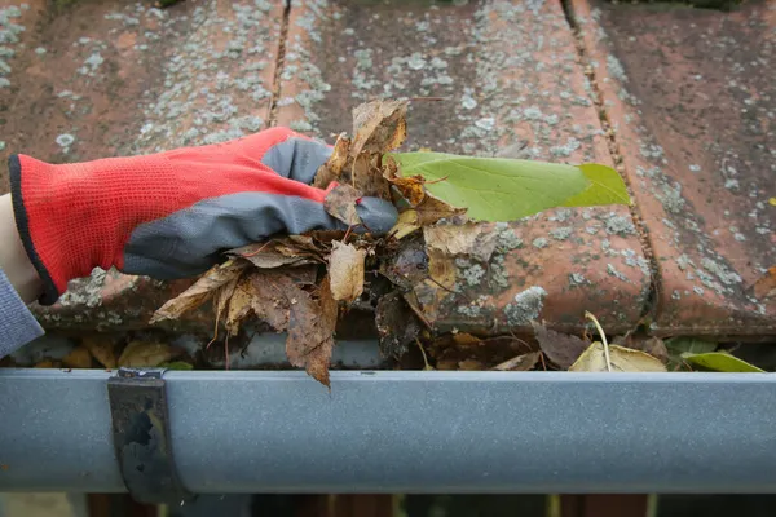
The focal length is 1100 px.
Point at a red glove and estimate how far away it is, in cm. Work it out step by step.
Position in the image: (172, 206)
Opposite edges: (21, 225), (386, 202)
Apparent size = √((386 - 21)² + (225 - 202)²) = 366 px
True size ≈ 20.0 cm
Depth = focal length · true size / apparent size = 1100 · 20.0 / 366 = 60.1 cm
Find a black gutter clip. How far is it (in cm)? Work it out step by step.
Position in the image: (144, 437)
Opposite edges: (129, 369), (159, 503)
Apparent size = √((159 - 129)² + (503 - 369)²) = 137 px
True size ≈ 7.1 cm
Depth = focal length · true size / apparent size = 1100 · 7.1 / 137 = 57.0 cm
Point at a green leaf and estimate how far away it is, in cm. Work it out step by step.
Position in the image: (511, 184)
Opposite edges: (402, 173), (625, 194)
Apparent size = √((625 - 402)² + (194 - 173)²) = 224 px
True size ≈ 12.6 cm
Depth = focal length · true size / apparent size = 1100 · 12.6 / 224 = 61.9 cm
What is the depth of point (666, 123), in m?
0.766
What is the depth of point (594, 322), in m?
0.642
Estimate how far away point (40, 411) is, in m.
0.572
